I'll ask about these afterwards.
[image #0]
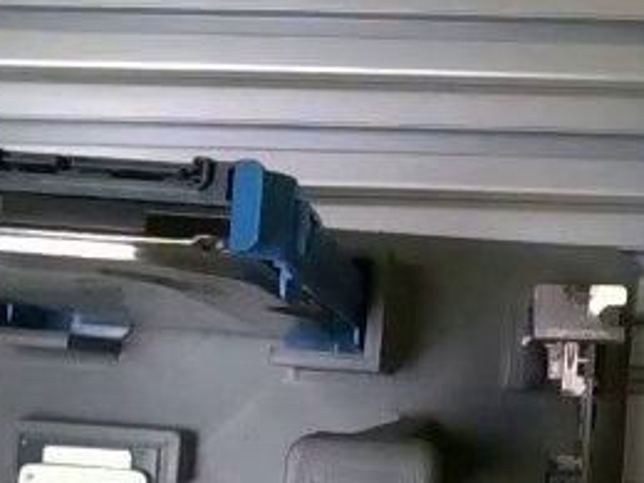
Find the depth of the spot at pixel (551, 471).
approximately 26.4 cm

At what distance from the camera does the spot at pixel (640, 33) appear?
approximately 33.2 cm

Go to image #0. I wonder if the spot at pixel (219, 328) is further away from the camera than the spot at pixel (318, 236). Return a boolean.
true

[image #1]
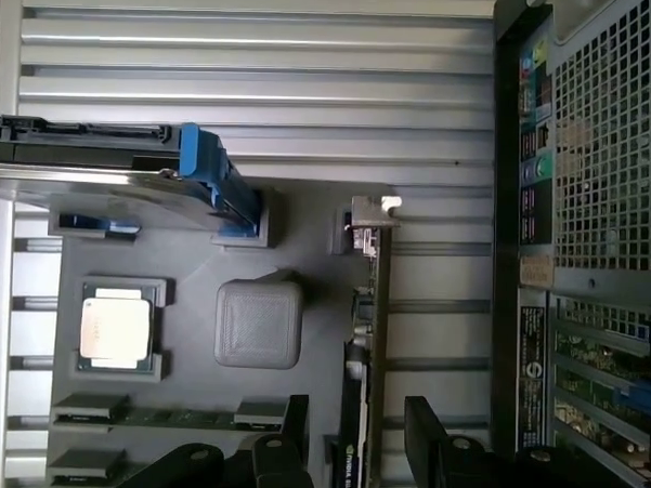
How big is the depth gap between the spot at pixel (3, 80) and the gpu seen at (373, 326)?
approximately 8.5 cm

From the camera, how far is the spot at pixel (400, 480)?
approximately 28.4 cm

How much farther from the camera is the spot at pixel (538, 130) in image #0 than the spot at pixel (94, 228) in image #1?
7.3 cm

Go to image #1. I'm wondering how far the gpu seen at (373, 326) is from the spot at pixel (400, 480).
approximately 14.5 cm

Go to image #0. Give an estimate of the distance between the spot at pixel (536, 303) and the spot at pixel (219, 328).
approximately 14.4 cm

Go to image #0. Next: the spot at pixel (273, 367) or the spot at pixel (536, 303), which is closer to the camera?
the spot at pixel (536, 303)

